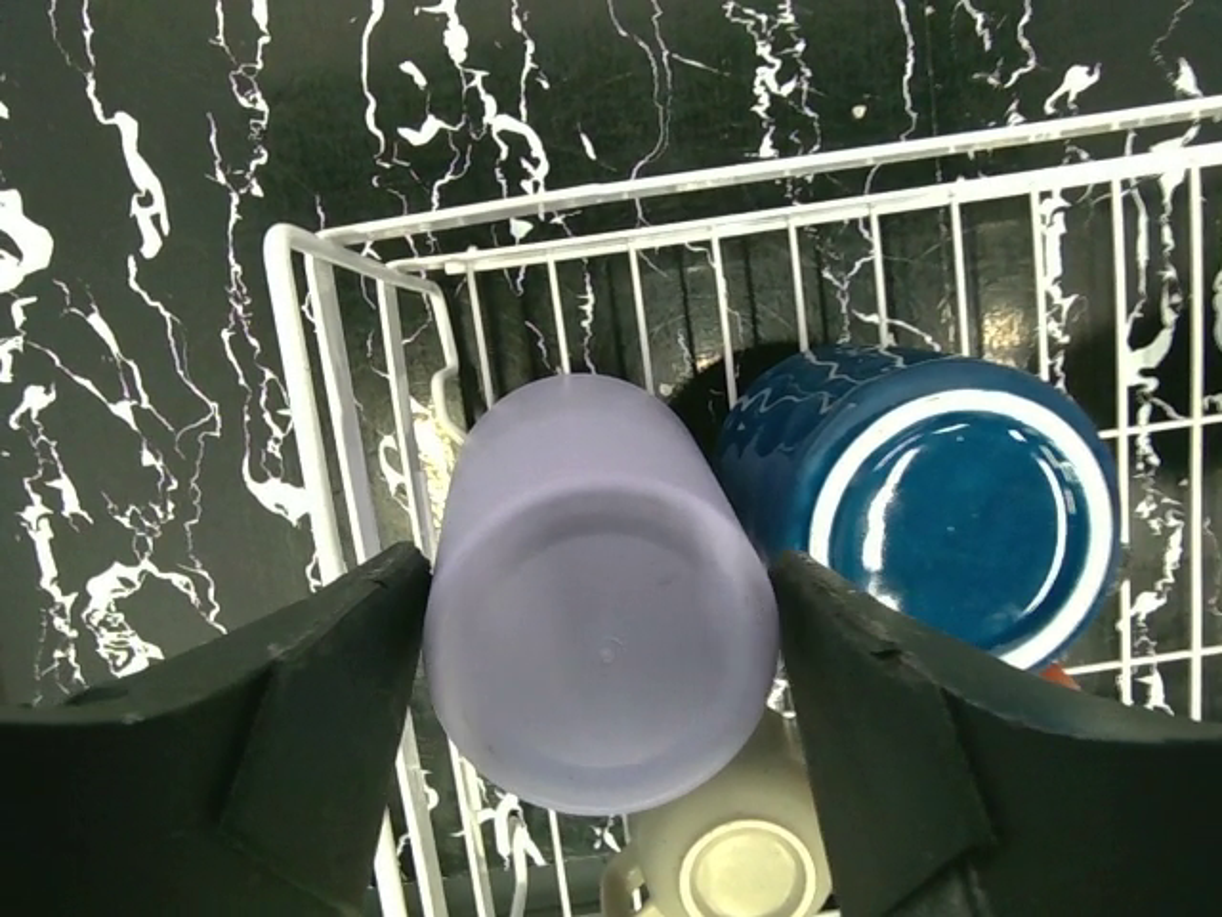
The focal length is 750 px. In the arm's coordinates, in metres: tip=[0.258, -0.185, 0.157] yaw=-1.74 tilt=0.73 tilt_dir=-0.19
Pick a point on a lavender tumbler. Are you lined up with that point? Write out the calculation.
Lavender tumbler: at (600, 625)
Where the gripper would land, going straight down: (604, 562)
Gap right in the image ≈ -0.001 m
Gap up in the image ≈ -0.005 m
Image right, in the arm's axes = (cos(yaw), sin(yaw)) = (cos(-1.74), sin(-1.74)) = (-0.168, -0.986)
Image up, in the arm's axes = (-sin(yaw), cos(yaw)) = (0.986, -0.168)
Move = gap right · image right + gap up · image up = -0.001 · (-0.168, -0.986) + (-0.005) · (0.986, -0.168) = (-0.005, 0.002) m
Target = tip + move = (0.258, -0.185) + (-0.005, 0.002) = (0.253, -0.183) m
Distance to move = √((-0.005)² + 0.002²) = 0.005 m
Lined up (within 0.02 m)? 0.005 < 0.02, so yes
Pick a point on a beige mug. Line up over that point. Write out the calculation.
Beige mug: at (732, 849)
Where the gripper would land, going straight down: (604, 562)
Gap right in the image ≈ 0.039 m
Gap up in the image ≈ -0.098 m
Image right, in the arm's axes = (cos(yaw), sin(yaw)) = (cos(-1.74), sin(-1.74)) = (-0.168, -0.986)
Image up, in the arm's axes = (-sin(yaw), cos(yaw)) = (0.986, -0.168)
Move = gap right · image right + gap up · image up = 0.039 · (-0.168, -0.986) + (-0.098) · (0.986, -0.168) = (-0.103, -0.022) m
Target = tip + move = (0.258, -0.185) + (-0.103, -0.022) = (0.155, -0.207) m
Distance to move = √((-0.103)² + (-0.022)²) = 0.105 m
Lined up to begin with (within 0.02 m)? 0.105 ≥ 0.02, so no
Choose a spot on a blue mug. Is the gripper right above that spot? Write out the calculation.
Blue mug: at (948, 482)
Where the gripper would land, going straight down: (604, 562)
Gap right in the image ≈ 0.078 m
Gap up in the image ≈ 0.014 m
Image right, in the arm's axes = (cos(yaw), sin(yaw)) = (cos(-1.74), sin(-1.74)) = (-0.168, -0.986)
Image up, in the arm's axes = (-sin(yaw), cos(yaw)) = (0.986, -0.168)
Move = gap right · image right + gap up · image up = 0.078 · (-0.168, -0.986) + 0.014 · (0.986, -0.168) = (0.001, -0.079) m
Target = tip + move = (0.258, -0.185) + (0.001, -0.079) = (0.259, -0.264) m
Distance to move = √(0.001² + (-0.079)²) = 0.079 m
Lined up (within 0.02 m)? 0.079 ≥ 0.02, so no
